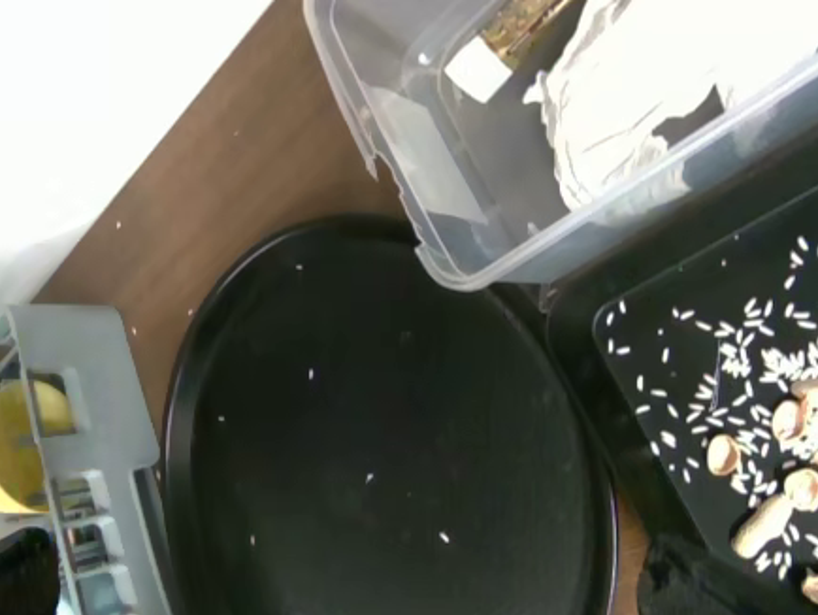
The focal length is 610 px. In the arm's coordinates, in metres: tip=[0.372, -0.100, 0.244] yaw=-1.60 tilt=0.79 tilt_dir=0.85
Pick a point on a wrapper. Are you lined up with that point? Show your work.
Wrapper: at (521, 29)
Spot straight below the gripper: (667, 431)
Error right in the picture ≈ -0.059 m
Error up in the picture ≈ 0.201 m
Picture right, in the arm's axes = (cos(yaw), sin(yaw)) = (cos(-1.60), sin(-1.60)) = (-0.029, -1.000)
Picture up, in the arm's axes = (-sin(yaw), cos(yaw)) = (1.000, -0.029)
Move = error right × picture right + error up × picture up = -0.059 × (-0.029, -1.000) + 0.201 × (1.000, -0.029) = (0.203, 0.053) m
New position = tip + move = (0.372, -0.100) + (0.203, 0.053) = (0.575, -0.047) m
Distance to move = √(0.203² + 0.053²) = 0.210 m
Lined up (within 0.02 m)? 0.210 ≥ 0.02, so no
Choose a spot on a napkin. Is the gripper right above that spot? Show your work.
Napkin: at (653, 95)
Spot straight below the gripper: (667, 431)
Error right in the picture ≈ 0.001 m
Error up in the picture ≈ 0.154 m
Picture right, in the arm's axes = (cos(yaw), sin(yaw)) = (cos(-1.60), sin(-1.60)) = (-0.029, -1.000)
Picture up, in the arm's axes = (-sin(yaw), cos(yaw)) = (1.000, -0.029)
Move = error right × picture right + error up × picture up = 0.001 × (-0.029, -1.000) + 0.154 × (1.000, -0.029) = (0.154, -0.005) m
New position = tip + move = (0.372, -0.100) + (0.154, -0.005) = (0.526, -0.105) m
Distance to move = √(0.154² + (-0.005)²) = 0.154 m
Lined up (within 0.02 m)? 0.154 ≥ 0.02, so no
